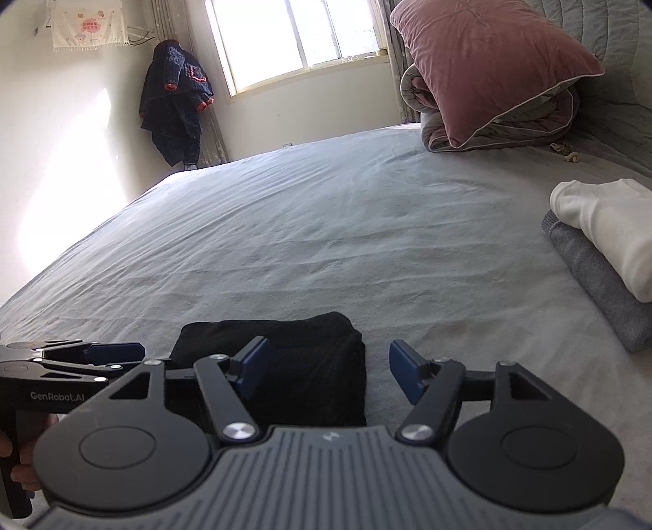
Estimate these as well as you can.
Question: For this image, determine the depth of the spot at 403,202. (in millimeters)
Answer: I'd say 476 millimeters.

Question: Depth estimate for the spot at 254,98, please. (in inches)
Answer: Around 90.0 inches.

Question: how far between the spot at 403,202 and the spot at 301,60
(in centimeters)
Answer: Roughly 239.5 centimeters in a straight line.

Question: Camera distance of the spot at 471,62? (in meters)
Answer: Looks like 0.467 meters.

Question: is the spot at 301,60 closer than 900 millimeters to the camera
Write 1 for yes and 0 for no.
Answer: 0

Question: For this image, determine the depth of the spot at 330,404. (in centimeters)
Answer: Close to 14.6 centimeters.

